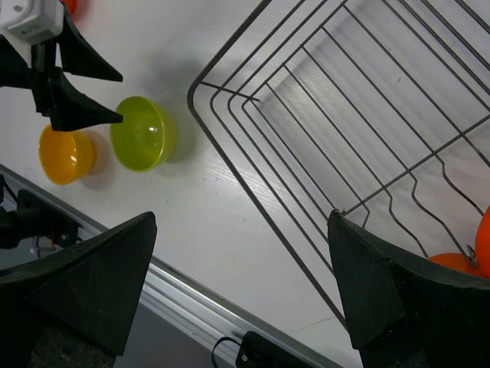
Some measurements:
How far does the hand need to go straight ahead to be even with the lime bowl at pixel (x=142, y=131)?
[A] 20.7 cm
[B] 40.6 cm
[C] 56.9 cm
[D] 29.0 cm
D
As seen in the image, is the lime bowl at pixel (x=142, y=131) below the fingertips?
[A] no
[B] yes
A
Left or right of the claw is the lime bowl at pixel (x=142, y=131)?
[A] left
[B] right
A
